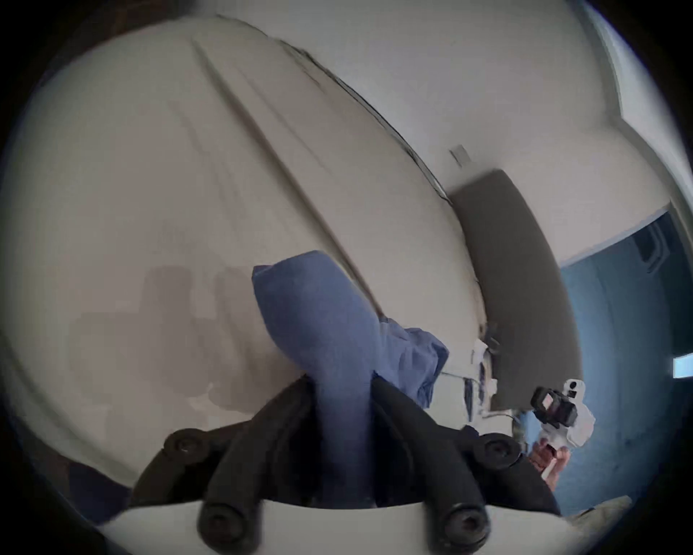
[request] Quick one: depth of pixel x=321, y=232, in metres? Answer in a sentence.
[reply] From the lens, pixel x=321, y=232 is about 0.293 metres away.
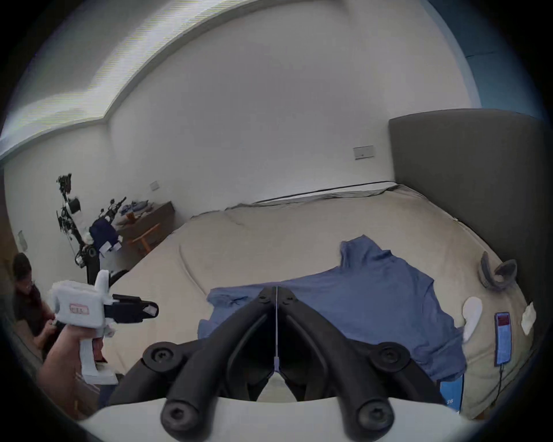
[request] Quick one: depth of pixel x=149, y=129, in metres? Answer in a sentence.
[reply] From the lens, pixel x=149, y=129 is about 1.271 metres away.
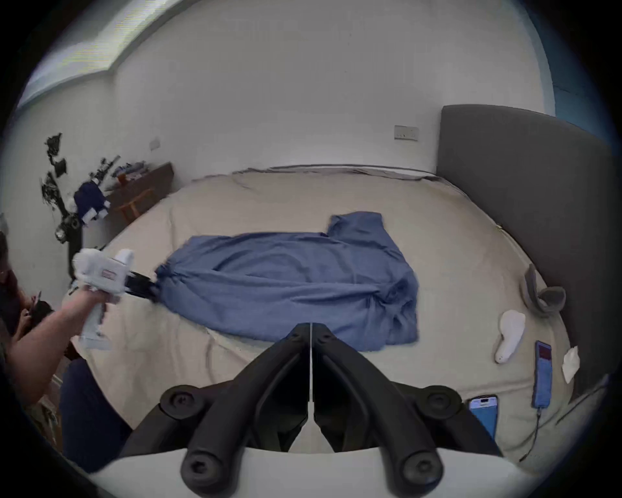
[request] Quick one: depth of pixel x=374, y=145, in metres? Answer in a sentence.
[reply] From the lens, pixel x=374, y=145 is about 1.071 metres away.
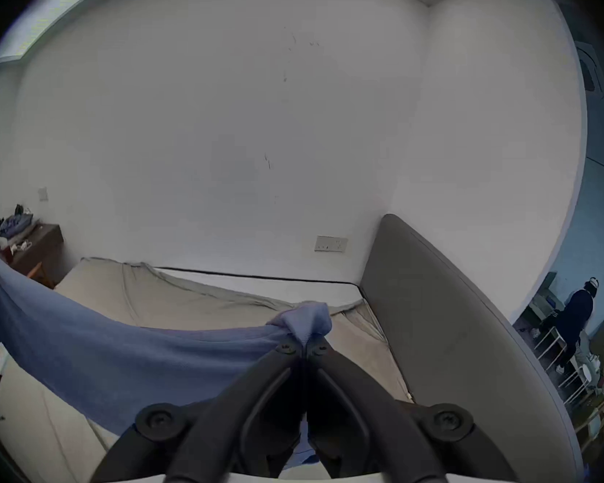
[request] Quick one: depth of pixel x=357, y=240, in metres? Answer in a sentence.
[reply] From the lens, pixel x=357, y=240 is about 1.138 metres away.
